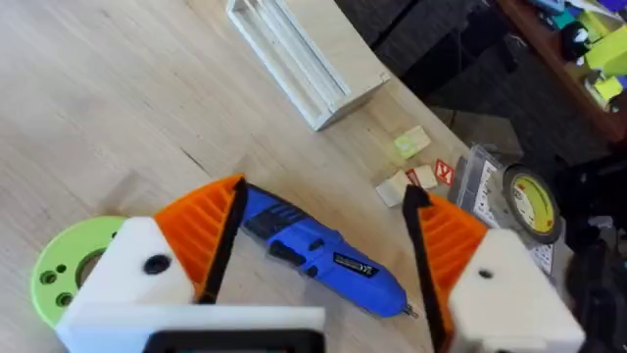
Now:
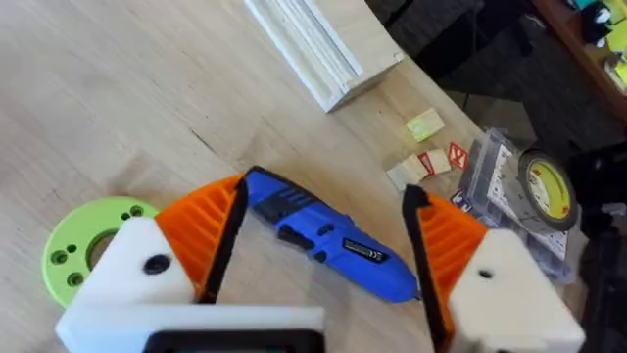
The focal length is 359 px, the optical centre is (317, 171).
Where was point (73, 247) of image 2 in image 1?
[63, 267]
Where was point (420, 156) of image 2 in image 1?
[408, 172]
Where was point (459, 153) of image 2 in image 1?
[446, 169]
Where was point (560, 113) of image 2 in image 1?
[545, 128]
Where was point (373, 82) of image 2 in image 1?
[361, 102]
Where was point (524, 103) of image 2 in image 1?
[510, 119]
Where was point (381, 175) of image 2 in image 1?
[370, 191]
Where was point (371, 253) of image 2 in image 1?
[362, 267]
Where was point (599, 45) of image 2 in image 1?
[578, 63]
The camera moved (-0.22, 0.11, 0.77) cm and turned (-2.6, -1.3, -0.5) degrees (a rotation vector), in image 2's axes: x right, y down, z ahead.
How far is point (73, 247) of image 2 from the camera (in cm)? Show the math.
Same point in image 1: (63, 267)
Lens distortion: small
Without the rotation = (63, 267) rotated by (2.6, 1.3, 0.5) degrees = (77, 246)
Shift in x = 77 − 73 = 4 px, too small to triangulate
Depth by eye ≈ 26.1 cm
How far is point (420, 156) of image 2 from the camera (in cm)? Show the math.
Same point in image 1: (408, 172)
Lens distortion: small
Without the rotation = (408, 172) rotated by (2.6, 1.3, 0.5) degrees = (417, 156)
Shift in x = 417 − 420 = -3 px, too small to triangulate
Depth by eye ≈ 42.5 cm
